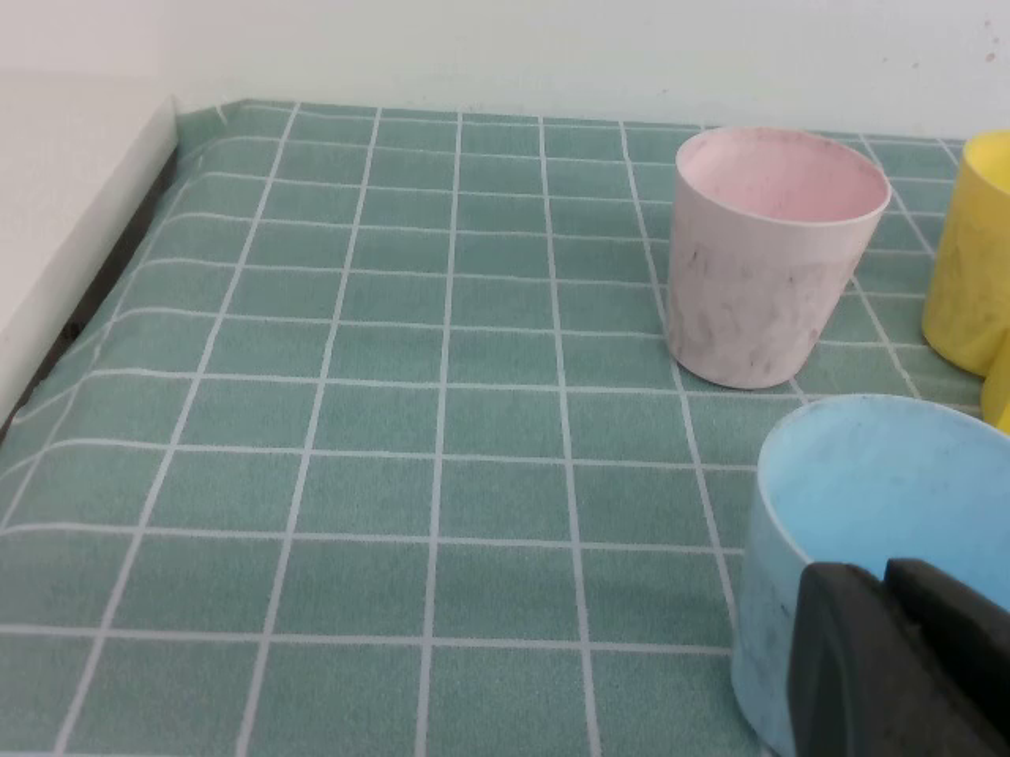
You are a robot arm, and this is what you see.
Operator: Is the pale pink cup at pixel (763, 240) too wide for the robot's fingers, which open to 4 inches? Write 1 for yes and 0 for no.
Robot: 0
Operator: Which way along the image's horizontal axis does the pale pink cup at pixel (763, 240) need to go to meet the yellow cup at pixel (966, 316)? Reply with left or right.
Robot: Right
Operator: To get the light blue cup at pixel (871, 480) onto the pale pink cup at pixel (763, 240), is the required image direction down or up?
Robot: Up
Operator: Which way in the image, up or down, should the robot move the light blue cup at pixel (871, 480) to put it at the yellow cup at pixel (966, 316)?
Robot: Up
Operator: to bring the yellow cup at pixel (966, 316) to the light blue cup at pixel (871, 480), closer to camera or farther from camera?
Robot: Closer
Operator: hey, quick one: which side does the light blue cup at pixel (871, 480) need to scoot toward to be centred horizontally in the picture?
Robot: Left
